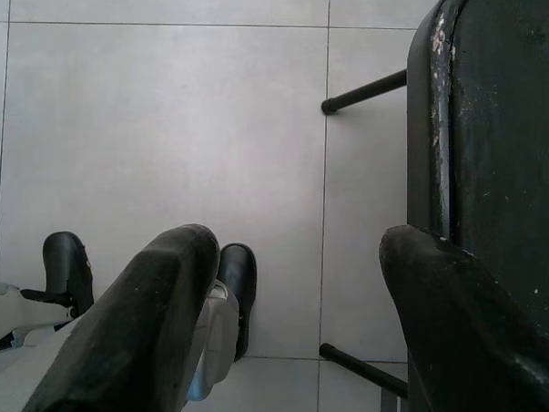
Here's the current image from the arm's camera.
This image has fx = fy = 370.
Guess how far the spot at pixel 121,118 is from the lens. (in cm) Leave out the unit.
63.5
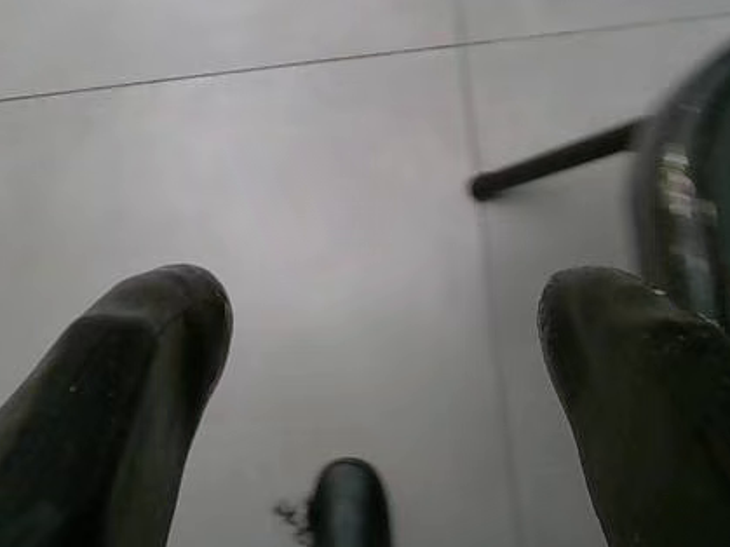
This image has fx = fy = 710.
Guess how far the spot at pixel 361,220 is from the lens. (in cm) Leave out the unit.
68.0
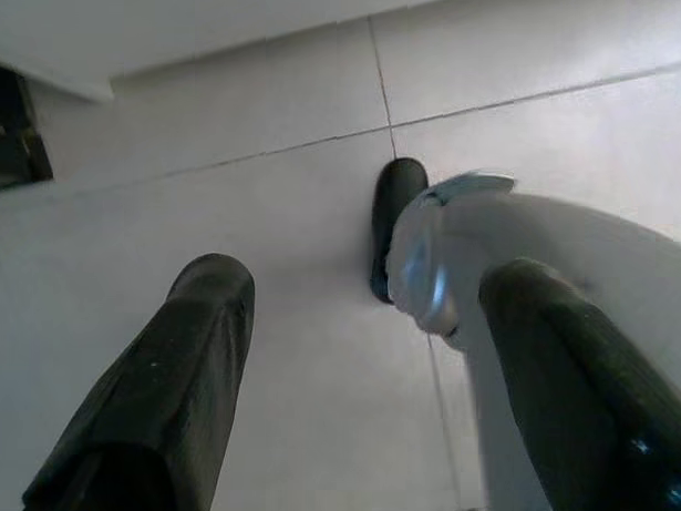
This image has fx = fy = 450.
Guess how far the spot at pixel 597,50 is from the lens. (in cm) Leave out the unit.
55.4
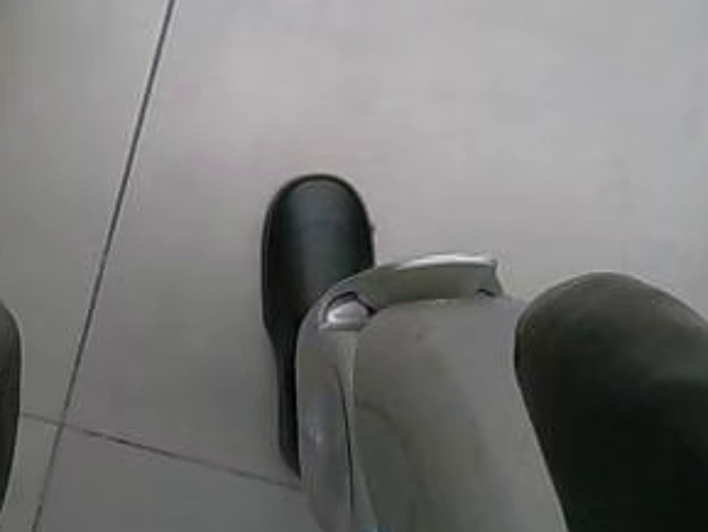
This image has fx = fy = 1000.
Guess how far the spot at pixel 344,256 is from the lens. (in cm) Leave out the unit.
62.0
